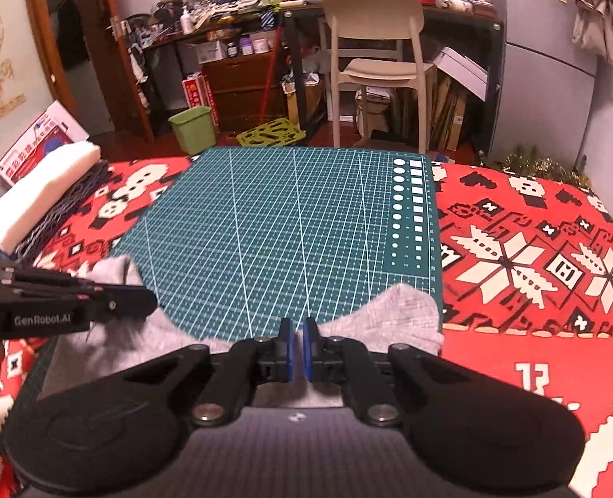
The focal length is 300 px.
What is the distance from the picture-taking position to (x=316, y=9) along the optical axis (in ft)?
3.30

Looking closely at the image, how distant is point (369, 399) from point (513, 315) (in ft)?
0.55

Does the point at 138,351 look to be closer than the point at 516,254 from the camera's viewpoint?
Yes

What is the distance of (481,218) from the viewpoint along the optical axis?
0.24 meters

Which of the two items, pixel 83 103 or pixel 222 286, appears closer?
pixel 222 286

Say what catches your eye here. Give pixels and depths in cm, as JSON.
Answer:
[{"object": "garment", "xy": [395, 311], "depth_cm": 15.8}]

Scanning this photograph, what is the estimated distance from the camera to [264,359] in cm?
8.9

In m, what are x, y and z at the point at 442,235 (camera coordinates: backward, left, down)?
(-0.228, -0.112, -0.011)

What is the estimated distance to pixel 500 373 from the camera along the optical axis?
0.458 feet

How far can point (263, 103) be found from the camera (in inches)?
57.00

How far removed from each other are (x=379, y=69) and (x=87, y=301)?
1176 mm

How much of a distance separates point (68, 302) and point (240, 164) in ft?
0.90

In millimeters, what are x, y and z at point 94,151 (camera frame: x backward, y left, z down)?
(-352, 321, -151)

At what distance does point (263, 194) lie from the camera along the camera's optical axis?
29.3cm

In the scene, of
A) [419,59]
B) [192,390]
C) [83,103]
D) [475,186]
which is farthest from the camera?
[83,103]

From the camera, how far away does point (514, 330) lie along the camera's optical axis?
0.16 metres

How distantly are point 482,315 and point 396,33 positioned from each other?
94.9 cm

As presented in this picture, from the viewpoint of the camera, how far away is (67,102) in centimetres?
112.9
